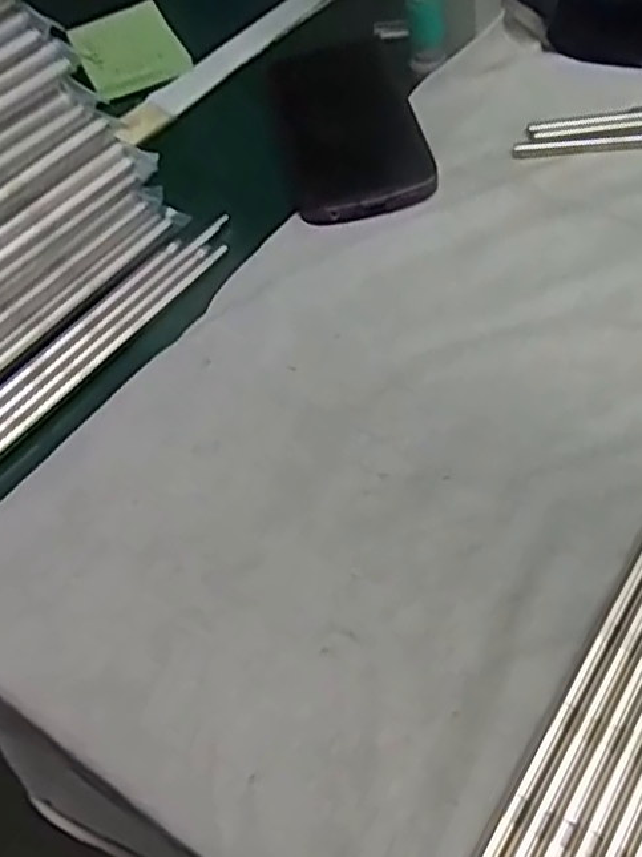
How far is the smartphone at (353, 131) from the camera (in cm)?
50.9
